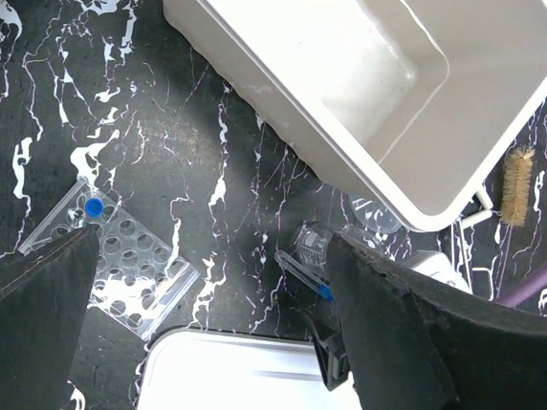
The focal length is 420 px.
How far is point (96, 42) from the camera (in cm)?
35.9
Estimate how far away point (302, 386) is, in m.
0.431
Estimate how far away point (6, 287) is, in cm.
8.8
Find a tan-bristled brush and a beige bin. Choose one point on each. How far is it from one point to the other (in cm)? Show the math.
Tan-bristled brush: pixel (519, 159), depth ~ 48.4 cm
Beige bin: pixel (393, 52), depth ~ 44.3 cm
Difference in the image plane ~ 20.3 cm
Depth difference = 48.4 - 44.3 = 4.1 cm
Straight-line distance = sqrt(difference in the image plane**2 + depth difference**2) = sqrt(20.3**2 + 4.1**2) = 20.7 cm
